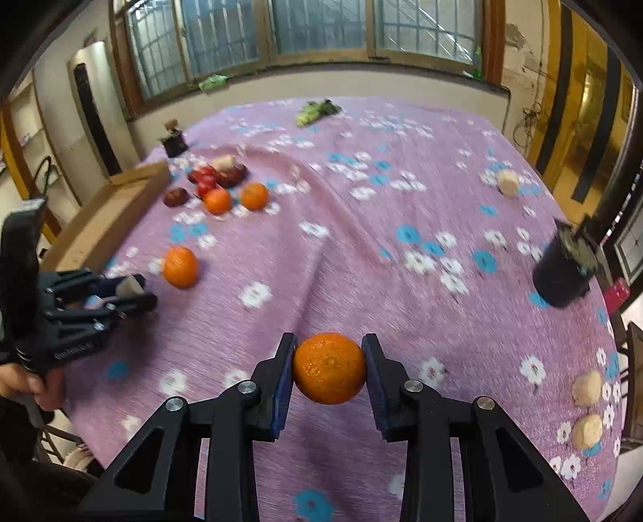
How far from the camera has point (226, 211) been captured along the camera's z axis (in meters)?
0.272

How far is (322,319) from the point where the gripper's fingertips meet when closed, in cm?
4.5

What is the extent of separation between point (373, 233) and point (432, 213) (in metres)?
0.080

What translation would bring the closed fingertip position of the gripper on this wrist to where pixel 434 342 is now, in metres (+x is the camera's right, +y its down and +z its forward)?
(0.072, 0.009, 0.025)

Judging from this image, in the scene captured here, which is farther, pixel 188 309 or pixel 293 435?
pixel 188 309

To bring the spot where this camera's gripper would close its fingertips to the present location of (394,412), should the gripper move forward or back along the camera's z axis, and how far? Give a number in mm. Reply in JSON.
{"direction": "back", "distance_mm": 60}

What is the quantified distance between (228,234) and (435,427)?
0.813 feet

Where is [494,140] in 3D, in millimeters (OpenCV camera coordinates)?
(372, -305, 400)

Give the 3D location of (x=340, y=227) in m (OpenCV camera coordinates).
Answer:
(0.012, -0.045, 0.226)

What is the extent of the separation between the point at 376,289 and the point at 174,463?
16.6cm

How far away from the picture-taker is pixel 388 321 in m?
0.167

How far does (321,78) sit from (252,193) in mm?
1274

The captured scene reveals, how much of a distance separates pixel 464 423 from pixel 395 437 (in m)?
0.023

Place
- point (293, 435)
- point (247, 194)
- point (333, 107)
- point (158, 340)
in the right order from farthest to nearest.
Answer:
point (333, 107), point (247, 194), point (158, 340), point (293, 435)

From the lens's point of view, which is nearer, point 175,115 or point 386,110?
point 386,110

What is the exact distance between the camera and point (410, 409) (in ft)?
0.230

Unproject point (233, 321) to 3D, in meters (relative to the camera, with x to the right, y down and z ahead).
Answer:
(-0.073, 0.034, 0.181)

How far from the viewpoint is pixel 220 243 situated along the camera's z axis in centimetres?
23.8

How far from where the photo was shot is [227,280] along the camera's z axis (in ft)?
0.675

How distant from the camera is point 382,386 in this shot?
0.262ft

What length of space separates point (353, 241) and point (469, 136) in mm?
440

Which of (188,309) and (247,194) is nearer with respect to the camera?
(188,309)

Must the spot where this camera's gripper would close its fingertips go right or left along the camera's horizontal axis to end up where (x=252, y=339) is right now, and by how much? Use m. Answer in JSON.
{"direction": "left", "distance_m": 0.055}

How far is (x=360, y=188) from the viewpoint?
10.97 inches

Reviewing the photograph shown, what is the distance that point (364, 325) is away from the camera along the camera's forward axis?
16.7cm

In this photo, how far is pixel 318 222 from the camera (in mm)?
236

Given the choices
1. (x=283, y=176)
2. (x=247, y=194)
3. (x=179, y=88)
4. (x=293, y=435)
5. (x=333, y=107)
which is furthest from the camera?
(x=179, y=88)
